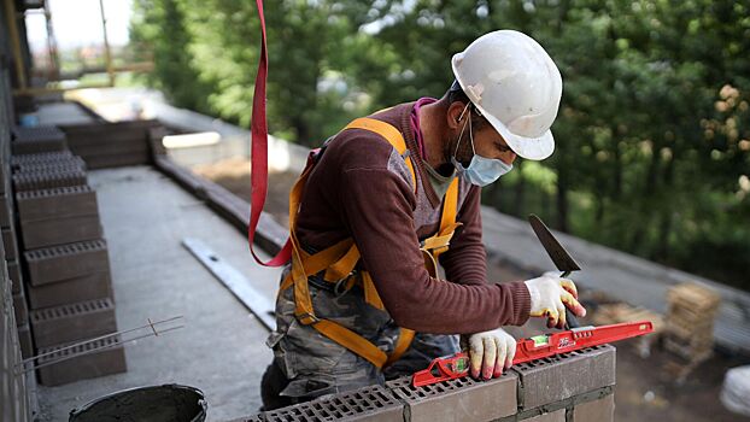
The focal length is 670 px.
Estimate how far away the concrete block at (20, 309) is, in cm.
368.8
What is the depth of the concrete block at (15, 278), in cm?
369.1
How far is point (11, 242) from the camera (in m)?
3.605
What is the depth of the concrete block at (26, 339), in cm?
370.5
